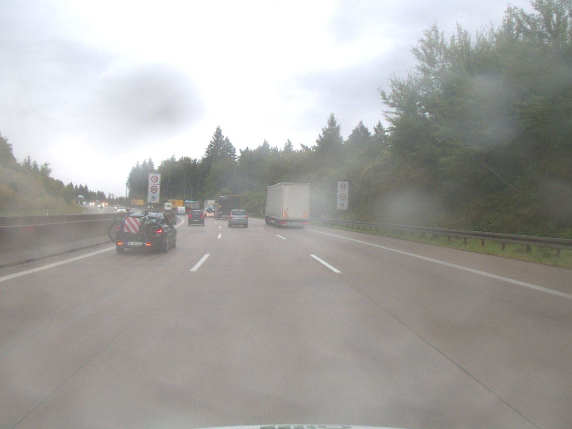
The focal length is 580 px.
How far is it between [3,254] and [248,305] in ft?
29.5

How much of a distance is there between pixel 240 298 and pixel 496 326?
4.33m

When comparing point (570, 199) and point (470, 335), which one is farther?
point (570, 199)

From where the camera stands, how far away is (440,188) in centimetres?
4124

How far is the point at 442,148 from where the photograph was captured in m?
40.0

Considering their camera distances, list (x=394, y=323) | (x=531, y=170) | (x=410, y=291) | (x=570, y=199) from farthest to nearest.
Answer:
(x=531, y=170) → (x=570, y=199) → (x=410, y=291) → (x=394, y=323)

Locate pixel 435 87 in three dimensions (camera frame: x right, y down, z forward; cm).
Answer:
(1147, -927, 4439)

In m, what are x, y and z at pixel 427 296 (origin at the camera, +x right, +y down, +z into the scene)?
(2.59, 1.43, 10.62)

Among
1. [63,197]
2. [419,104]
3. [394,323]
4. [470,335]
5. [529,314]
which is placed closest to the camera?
[470,335]

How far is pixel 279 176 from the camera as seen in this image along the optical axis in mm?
50912

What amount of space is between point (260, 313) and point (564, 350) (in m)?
4.13

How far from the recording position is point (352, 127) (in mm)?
61869

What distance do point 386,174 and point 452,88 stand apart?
14724 millimetres

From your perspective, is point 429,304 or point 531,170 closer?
point 429,304

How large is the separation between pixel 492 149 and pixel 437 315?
29676 mm

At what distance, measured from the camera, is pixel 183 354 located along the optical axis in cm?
622

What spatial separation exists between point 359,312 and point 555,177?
22.1 m

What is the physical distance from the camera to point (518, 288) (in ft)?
39.1

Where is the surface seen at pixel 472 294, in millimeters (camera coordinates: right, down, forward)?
(3541, 1445, 11039)

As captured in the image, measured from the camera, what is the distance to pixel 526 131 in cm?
2591

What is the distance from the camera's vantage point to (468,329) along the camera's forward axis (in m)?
7.71

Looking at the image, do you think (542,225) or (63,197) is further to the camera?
(542,225)

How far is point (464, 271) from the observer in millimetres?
15581
